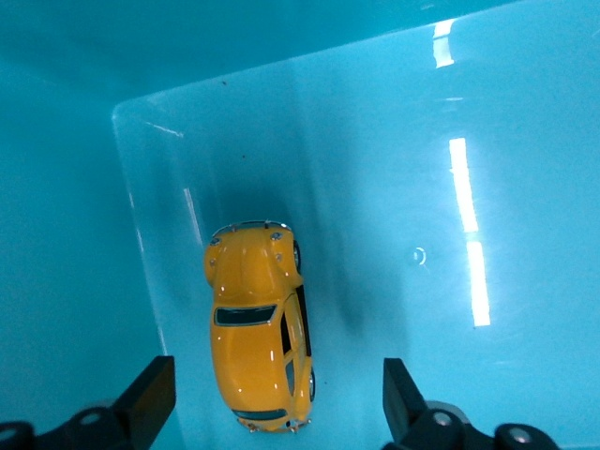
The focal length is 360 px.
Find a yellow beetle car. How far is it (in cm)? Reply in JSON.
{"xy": [259, 321], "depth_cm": 14.6}
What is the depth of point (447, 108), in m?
0.168
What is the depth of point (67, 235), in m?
0.159
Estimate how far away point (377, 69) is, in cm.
17.1
